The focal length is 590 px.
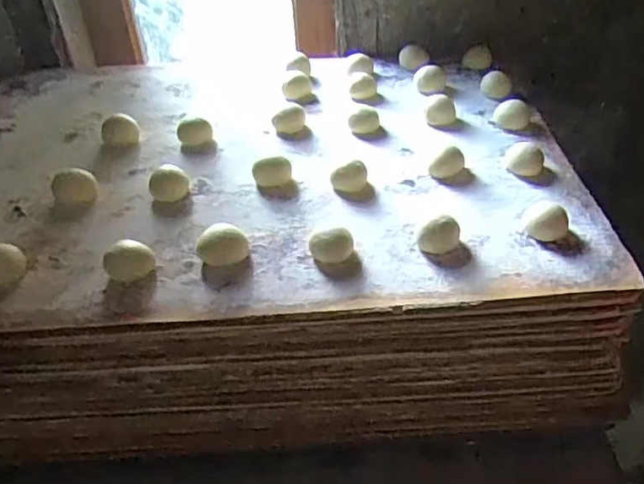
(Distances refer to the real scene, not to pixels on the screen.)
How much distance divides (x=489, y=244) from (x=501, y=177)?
0.317 feet

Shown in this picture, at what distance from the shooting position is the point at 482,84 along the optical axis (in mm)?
643

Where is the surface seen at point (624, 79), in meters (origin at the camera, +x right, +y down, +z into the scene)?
(0.418, -0.224, 0.775)

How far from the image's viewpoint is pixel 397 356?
0.436 metres

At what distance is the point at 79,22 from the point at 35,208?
0.390 metres

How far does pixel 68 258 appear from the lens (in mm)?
477

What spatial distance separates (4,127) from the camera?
66.1 cm

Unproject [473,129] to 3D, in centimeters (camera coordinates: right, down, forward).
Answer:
(15.4, -11.4, 58.7)

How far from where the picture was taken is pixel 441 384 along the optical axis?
0.460 meters

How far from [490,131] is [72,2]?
0.579m

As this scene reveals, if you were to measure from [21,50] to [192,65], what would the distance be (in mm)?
264

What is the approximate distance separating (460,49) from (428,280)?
1.778 ft

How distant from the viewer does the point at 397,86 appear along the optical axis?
674 mm

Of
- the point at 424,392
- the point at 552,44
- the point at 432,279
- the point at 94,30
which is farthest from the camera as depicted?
the point at 94,30

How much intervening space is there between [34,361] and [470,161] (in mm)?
385

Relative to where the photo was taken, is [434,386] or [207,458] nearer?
[434,386]

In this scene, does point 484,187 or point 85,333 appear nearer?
point 85,333

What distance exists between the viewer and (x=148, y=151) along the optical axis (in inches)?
23.80

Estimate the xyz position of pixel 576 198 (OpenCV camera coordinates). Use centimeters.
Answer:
(21.5, -3.6, 48.1)

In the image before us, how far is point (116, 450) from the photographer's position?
1.681 ft

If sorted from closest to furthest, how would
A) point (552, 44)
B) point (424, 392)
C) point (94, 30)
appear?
point (424, 392), point (552, 44), point (94, 30)

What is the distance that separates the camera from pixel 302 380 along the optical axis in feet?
1.497

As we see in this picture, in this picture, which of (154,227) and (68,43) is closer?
(154,227)
